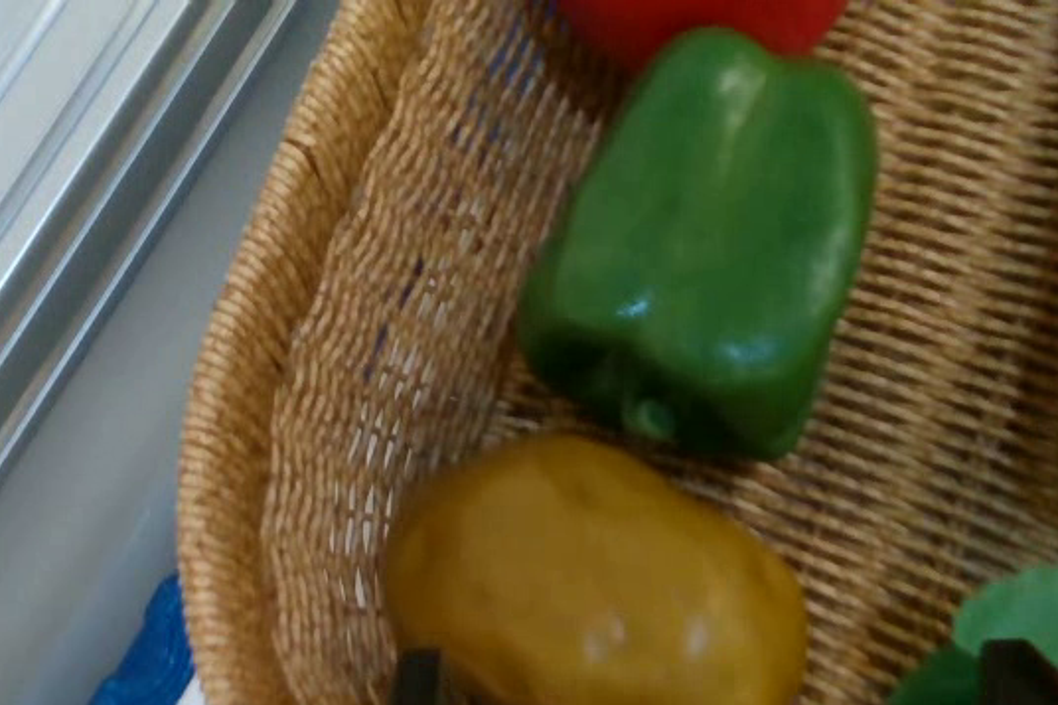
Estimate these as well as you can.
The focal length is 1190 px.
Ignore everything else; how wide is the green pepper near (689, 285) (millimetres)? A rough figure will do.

59

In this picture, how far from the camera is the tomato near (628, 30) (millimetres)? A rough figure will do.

270

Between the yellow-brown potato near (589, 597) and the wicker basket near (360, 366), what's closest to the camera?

yellow-brown potato

